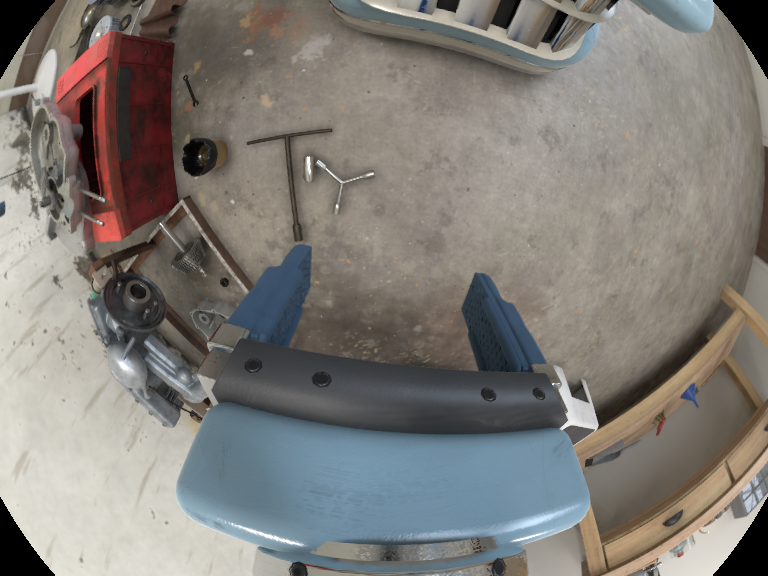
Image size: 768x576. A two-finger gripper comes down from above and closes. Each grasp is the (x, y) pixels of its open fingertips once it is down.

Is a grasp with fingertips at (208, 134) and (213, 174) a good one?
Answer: Yes

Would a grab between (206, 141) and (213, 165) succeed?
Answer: No

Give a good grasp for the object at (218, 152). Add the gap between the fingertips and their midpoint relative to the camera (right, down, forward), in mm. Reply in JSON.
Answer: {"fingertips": [[209, 133], [213, 174]], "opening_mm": 90, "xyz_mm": [-355, -274, 410]}

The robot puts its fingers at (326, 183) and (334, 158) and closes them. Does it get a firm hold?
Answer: Yes

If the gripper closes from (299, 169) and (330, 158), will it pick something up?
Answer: Yes

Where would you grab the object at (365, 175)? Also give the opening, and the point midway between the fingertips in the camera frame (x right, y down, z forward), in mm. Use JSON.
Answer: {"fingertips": [[329, 184], [349, 170]], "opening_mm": 48, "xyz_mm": [-86, -212, 471]}

